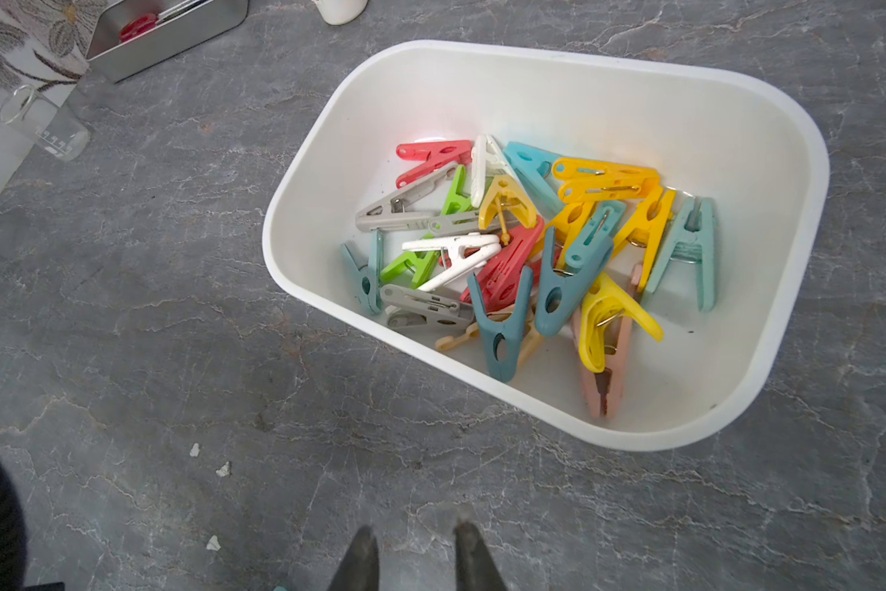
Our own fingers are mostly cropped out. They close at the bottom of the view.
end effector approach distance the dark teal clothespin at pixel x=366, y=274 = 0.186 meters
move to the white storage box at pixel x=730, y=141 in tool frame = right 0.150 meters; up 0.077 meters; forward 0.142 meters
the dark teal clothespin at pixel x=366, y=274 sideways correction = left 0.029 meters
